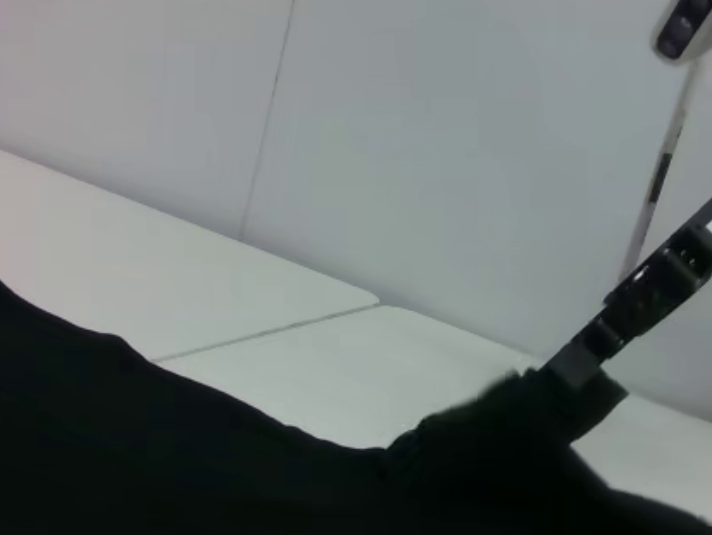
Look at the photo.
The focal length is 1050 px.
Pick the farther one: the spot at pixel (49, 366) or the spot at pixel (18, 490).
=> The spot at pixel (49, 366).
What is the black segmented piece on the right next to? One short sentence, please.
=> It is next to the dark, soft-looking mass at the bottom of the view.
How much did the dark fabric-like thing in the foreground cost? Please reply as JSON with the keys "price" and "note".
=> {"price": null, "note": "The photo can't show what it cost."}
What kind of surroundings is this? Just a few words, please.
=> Indoors, with plain pale surfaces
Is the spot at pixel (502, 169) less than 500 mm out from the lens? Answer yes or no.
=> No.
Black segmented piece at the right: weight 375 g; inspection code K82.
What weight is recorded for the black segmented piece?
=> The black segmented piece is recorded as weighing 375 g.
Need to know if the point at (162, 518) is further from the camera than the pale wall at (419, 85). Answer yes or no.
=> No.
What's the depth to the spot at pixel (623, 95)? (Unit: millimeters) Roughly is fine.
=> 892 mm.
